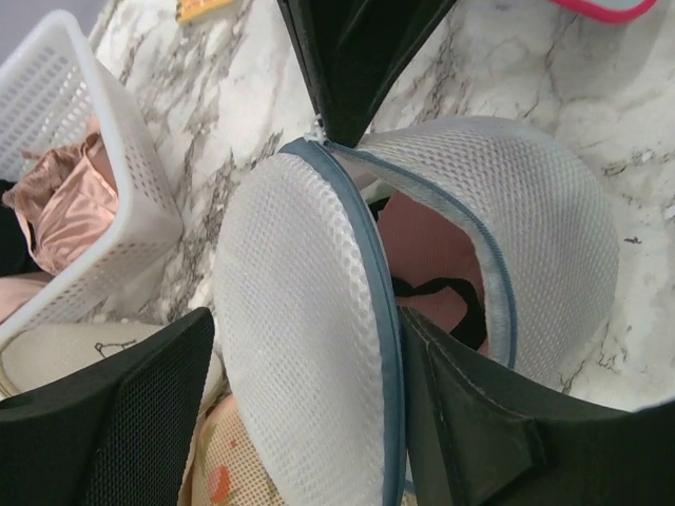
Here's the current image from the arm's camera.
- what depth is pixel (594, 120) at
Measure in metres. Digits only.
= 0.304
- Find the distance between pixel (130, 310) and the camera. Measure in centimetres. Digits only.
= 45.9
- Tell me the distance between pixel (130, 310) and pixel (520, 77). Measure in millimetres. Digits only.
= 410
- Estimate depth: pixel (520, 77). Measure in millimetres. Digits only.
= 330
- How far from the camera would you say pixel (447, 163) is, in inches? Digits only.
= 6.7
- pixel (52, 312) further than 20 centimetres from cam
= yes
